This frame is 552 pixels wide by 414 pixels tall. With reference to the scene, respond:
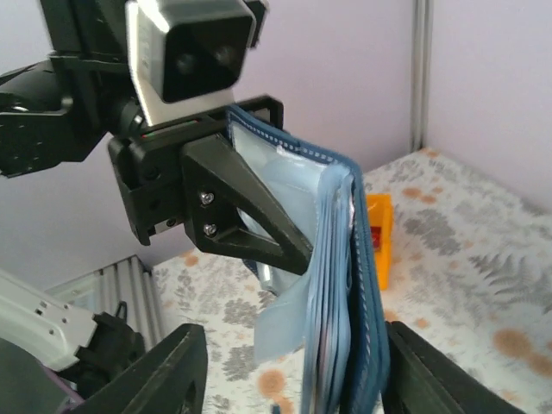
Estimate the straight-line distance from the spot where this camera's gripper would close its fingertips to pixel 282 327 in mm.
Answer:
41

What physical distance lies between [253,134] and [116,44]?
0.380ft

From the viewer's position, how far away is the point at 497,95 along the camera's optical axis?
0.679 meters

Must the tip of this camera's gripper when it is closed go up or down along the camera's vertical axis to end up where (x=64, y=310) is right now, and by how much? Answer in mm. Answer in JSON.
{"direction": "down", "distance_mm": 88}

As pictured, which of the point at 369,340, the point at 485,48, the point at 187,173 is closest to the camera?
the point at 369,340

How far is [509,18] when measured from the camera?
0.599 meters

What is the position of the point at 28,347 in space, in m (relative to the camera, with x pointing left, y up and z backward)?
(0.280, -0.159, -0.424)

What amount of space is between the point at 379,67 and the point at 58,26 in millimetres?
689

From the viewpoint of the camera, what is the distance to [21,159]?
0.268 meters

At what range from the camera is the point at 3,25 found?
0.519 m

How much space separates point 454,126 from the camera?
0.810 m

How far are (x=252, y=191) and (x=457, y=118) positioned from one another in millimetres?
767

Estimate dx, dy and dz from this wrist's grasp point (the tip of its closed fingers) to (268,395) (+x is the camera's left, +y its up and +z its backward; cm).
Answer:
(1.5, -22.9, -41.9)

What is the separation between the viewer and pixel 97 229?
737 millimetres

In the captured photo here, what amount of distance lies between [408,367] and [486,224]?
2.308ft

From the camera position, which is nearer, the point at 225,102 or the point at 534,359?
the point at 225,102

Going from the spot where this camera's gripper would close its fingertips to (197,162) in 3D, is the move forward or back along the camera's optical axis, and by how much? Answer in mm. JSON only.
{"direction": "forward", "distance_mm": 77}

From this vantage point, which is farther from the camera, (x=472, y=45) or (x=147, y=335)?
(x=472, y=45)

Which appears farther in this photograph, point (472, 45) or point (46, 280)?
point (46, 280)

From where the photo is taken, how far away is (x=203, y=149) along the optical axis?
0.176 m

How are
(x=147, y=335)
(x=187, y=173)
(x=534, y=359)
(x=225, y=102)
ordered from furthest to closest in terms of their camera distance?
(x=147, y=335), (x=534, y=359), (x=225, y=102), (x=187, y=173)

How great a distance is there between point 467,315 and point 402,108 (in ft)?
1.677

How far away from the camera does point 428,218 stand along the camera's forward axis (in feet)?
2.351

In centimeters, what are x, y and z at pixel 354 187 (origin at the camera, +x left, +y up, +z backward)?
(-2.1, 0.5, -10.0)

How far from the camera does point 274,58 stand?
2.259 feet

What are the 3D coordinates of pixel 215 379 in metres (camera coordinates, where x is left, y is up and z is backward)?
(0.090, -0.256, -0.549)

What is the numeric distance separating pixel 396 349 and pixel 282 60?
2.256 feet
